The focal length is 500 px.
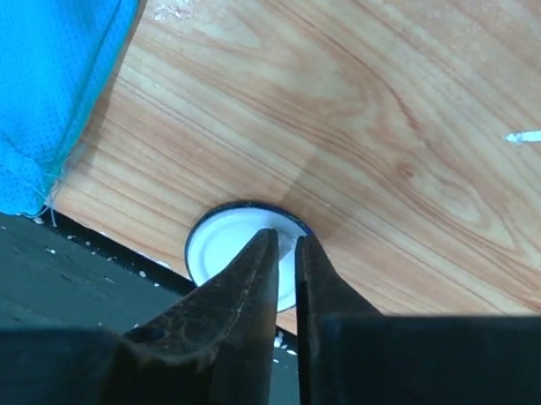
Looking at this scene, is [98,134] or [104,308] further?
[104,308]

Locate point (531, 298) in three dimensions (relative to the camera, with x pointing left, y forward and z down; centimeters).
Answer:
(-8.4, 15.4, 3.1)

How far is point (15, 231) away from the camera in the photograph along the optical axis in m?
0.168

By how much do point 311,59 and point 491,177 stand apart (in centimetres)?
6.0

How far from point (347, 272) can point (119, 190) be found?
0.075 m

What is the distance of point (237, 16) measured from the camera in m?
0.121

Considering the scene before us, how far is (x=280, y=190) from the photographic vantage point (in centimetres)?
14.6

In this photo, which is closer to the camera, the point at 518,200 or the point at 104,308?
the point at 518,200

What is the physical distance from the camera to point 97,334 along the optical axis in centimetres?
3.6

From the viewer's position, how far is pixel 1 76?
132 millimetres

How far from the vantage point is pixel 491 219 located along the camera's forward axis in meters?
0.141

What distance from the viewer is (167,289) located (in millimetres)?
174

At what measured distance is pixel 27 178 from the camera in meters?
0.144

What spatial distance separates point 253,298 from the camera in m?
0.095

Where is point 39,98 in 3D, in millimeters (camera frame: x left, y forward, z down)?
(60, 132, -27)

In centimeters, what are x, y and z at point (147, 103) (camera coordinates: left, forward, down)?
(3.3, 13.7, -2.7)

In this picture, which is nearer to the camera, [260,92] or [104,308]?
[260,92]

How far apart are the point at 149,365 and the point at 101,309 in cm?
15.0

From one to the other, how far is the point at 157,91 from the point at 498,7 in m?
0.088

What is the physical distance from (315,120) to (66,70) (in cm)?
6.3

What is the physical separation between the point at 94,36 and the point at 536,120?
4.48 inches
